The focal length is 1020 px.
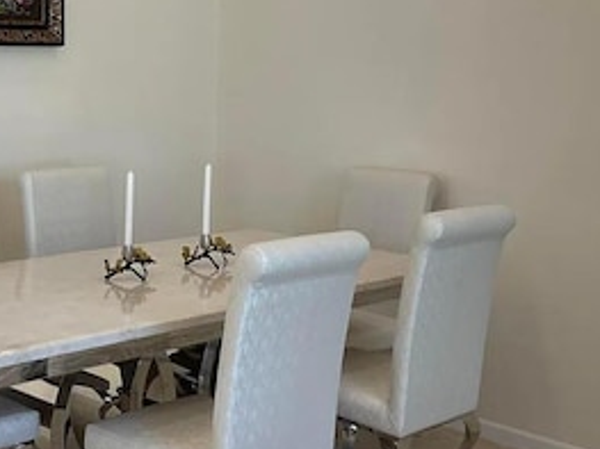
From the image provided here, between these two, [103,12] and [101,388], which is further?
[103,12]

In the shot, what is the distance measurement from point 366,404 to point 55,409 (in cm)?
96

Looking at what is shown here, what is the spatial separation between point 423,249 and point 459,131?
4.53 feet

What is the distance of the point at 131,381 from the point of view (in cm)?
353

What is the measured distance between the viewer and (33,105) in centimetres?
438

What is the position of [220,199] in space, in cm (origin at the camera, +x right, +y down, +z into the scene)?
(-41, -13, 525)

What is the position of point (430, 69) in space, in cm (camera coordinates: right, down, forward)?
(53, -65, 432)

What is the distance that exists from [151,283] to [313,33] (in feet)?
6.29

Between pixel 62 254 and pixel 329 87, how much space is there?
1553 millimetres

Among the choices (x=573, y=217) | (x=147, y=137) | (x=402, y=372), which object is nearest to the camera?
(x=402, y=372)

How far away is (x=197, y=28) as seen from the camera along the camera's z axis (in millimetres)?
5053

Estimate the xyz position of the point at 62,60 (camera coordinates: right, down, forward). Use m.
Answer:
(-1.06, -0.74, 4.48)

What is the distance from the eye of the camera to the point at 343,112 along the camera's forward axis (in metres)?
4.66

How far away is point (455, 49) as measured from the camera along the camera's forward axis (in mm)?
4236

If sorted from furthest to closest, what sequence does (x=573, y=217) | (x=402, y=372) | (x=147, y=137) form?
(x=147, y=137) > (x=573, y=217) > (x=402, y=372)

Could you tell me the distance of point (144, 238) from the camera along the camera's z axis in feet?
16.4

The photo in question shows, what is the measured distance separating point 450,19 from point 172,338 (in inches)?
81.2

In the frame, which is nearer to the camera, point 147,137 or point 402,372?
point 402,372

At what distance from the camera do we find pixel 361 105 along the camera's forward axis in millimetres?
4577

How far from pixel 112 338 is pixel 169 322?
0.62ft

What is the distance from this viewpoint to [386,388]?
3.23 m

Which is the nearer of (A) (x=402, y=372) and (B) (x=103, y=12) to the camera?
(A) (x=402, y=372)

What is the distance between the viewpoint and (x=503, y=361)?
4243 mm
